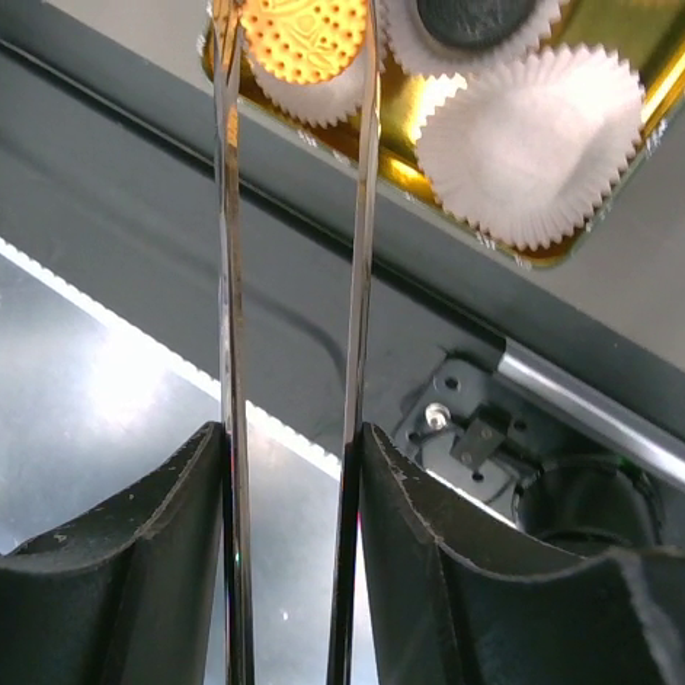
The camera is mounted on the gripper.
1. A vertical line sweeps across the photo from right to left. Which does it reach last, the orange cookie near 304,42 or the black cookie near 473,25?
The orange cookie
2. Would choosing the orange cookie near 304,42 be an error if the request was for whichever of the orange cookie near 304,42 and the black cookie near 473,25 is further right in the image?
Yes
